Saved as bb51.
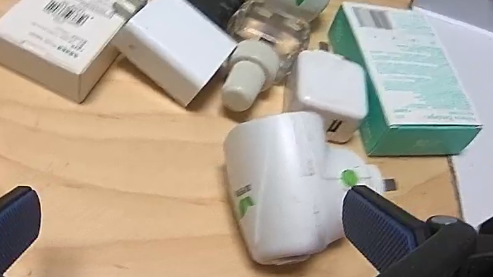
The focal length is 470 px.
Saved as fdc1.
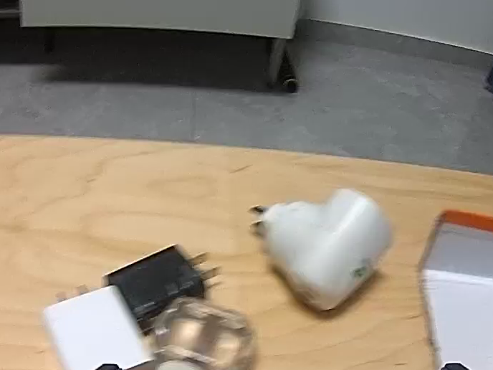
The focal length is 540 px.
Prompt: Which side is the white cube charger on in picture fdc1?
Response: Left.

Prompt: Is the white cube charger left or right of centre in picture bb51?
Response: Right.

